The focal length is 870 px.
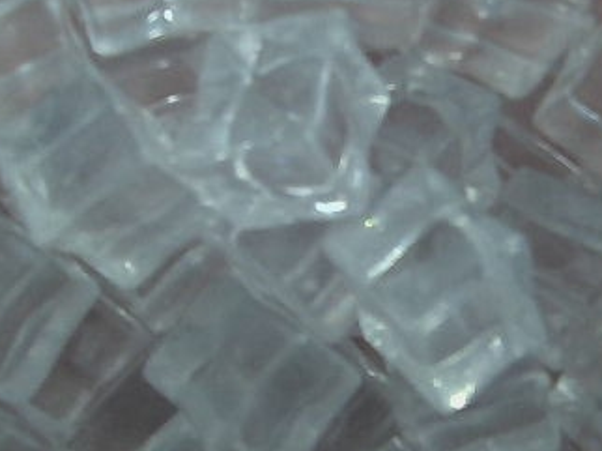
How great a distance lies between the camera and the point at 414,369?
0.13 m

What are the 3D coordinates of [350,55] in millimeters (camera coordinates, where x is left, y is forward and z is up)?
(-7, 131, 26)

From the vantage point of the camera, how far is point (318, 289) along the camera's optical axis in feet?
0.43

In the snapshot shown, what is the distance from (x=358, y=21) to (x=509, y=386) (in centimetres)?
6.1

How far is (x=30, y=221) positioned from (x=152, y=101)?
2.7 cm

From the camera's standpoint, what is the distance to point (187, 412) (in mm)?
132

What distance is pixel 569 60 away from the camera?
0.14 meters

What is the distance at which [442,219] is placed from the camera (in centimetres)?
13.1

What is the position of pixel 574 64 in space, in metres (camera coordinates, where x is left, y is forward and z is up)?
(-0.042, 0.135, 0.025)

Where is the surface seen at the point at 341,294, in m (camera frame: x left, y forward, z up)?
(-0.006, 0.132, -0.010)

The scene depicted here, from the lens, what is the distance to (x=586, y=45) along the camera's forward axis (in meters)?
0.13

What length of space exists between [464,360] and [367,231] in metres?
0.02

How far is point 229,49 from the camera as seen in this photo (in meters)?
0.14

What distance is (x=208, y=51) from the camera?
0.445ft

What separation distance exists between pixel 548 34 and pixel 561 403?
0.06 metres

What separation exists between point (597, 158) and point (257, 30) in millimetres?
56

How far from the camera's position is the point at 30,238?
0.13 metres
